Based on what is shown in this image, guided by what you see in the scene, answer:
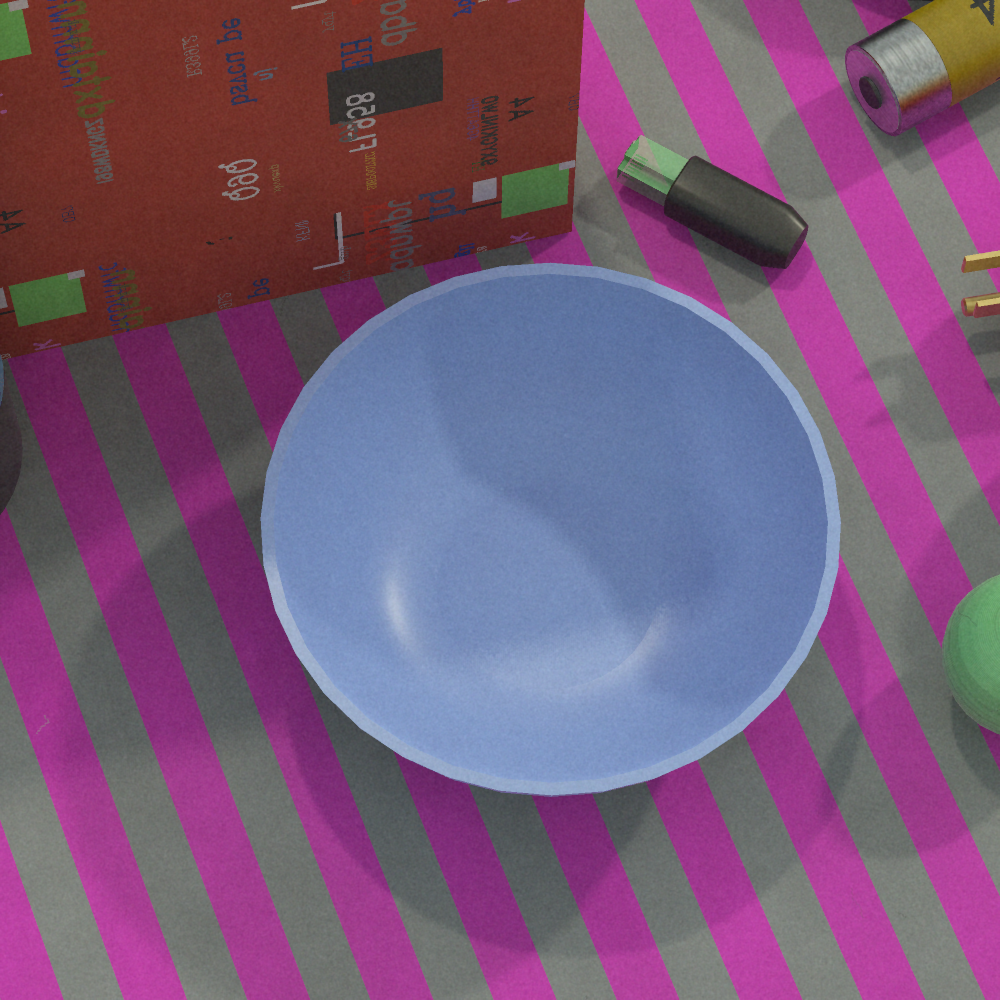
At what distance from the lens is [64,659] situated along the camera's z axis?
0.87m

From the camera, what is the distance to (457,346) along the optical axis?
0.87 m

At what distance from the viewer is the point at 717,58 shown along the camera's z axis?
937 millimetres

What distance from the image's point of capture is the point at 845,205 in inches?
36.20

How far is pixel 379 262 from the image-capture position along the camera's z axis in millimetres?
903

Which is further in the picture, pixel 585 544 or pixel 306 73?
pixel 585 544

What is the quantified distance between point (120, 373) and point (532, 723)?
0.459ft

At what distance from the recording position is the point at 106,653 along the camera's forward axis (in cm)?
86.8

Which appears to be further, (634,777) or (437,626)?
(437,626)

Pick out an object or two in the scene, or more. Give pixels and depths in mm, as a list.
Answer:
- bowl [550, 529]: 878 mm

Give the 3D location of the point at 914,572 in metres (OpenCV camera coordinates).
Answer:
(0.101, 0.018, 0.878)

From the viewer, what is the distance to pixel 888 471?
889 millimetres

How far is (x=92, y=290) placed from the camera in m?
0.88

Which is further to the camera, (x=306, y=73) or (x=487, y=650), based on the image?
(x=487, y=650)

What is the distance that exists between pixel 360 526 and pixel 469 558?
0.03m

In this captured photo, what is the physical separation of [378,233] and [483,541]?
0.08 metres

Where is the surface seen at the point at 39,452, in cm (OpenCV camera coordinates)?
(-11.4, -1.2, 88.9)

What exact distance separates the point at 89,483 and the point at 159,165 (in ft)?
0.31
